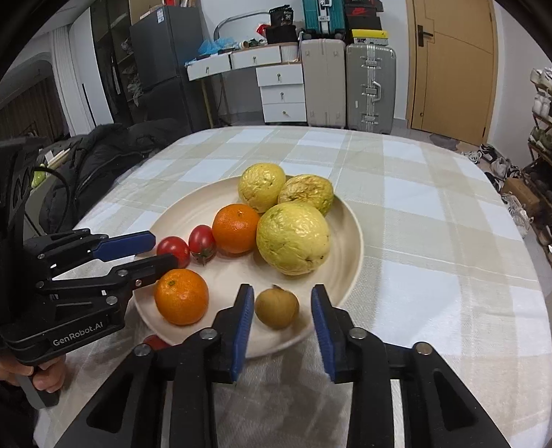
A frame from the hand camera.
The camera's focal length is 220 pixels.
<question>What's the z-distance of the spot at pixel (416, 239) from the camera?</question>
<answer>7.7 inches.</answer>
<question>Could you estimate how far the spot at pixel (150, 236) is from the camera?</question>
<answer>7.1 inches.</answer>
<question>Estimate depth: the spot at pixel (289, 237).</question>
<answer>5.8 inches.</answer>
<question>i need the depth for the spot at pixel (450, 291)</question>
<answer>5.7 inches.</answer>
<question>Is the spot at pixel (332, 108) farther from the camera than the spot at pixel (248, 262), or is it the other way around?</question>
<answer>The spot at pixel (332, 108).</answer>
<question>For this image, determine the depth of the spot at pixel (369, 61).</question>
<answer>45.2 inches.</answer>
